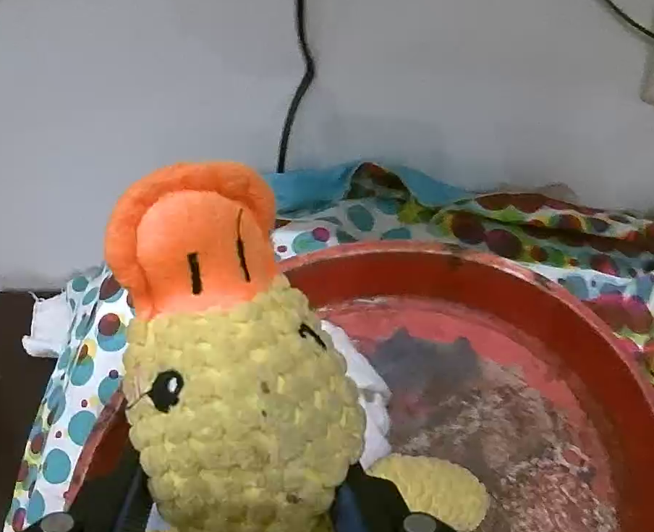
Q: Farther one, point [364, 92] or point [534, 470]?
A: Point [364, 92]
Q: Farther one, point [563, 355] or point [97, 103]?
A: Point [97, 103]
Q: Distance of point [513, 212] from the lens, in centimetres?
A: Approximately 32.6 centimeters
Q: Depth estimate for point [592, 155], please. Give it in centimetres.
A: Approximately 31.1 centimeters
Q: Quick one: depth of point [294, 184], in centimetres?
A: Approximately 34.6 centimeters
